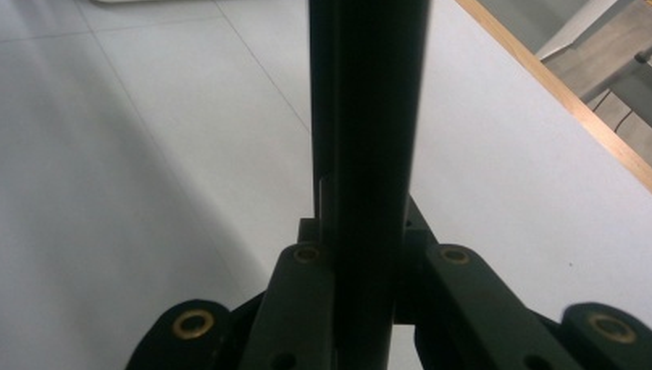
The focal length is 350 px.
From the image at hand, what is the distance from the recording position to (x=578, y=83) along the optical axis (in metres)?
1.914

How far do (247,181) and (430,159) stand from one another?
0.461ft

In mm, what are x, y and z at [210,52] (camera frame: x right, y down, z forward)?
(-81, -93, 245)

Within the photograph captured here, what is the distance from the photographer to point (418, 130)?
0.280m

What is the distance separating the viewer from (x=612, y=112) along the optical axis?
6.036 feet

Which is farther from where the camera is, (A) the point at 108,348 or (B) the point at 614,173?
(B) the point at 614,173

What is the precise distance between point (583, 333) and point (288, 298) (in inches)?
1.89

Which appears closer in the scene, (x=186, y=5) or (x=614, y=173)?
(x=186, y=5)

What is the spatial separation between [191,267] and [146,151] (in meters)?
0.071

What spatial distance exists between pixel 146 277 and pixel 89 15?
7.07 inches

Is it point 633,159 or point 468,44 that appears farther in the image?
point 633,159

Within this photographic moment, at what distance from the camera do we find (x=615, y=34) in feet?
8.093

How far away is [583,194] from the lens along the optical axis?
0.311 metres

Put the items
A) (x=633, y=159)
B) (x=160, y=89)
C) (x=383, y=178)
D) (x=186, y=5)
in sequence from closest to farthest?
1. (x=383, y=178)
2. (x=160, y=89)
3. (x=186, y=5)
4. (x=633, y=159)

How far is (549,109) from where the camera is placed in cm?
36.8

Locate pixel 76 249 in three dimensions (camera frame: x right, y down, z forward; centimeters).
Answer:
(-11.3, 2.9, 15.7)

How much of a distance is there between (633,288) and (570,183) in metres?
0.094

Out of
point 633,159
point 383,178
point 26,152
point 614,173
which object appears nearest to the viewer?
point 383,178

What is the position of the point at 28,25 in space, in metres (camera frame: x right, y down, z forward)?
(-0.177, -0.095, 0.206)

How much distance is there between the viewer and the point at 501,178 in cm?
28.3

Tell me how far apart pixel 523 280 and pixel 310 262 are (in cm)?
21.9

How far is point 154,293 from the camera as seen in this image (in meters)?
0.159

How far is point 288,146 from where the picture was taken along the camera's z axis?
227 mm
